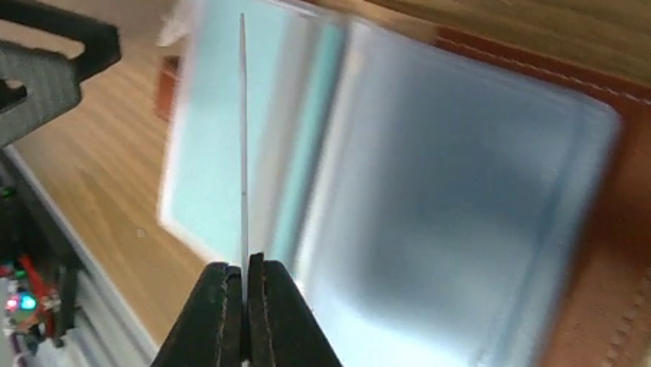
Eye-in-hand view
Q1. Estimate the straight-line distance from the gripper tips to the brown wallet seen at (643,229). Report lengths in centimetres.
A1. About 7.4 centimetres.

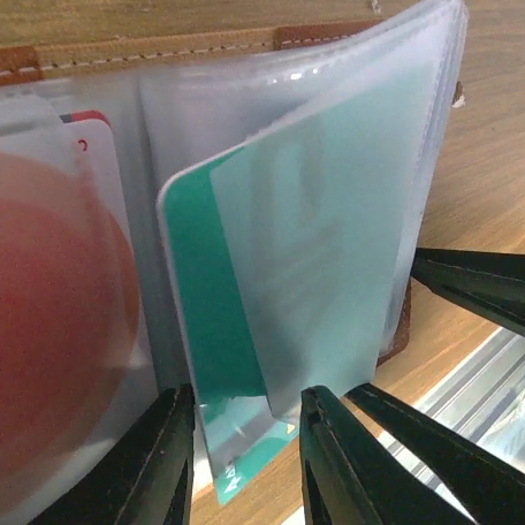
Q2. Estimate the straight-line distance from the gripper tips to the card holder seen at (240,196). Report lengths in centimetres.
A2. About 4.6 centimetres.

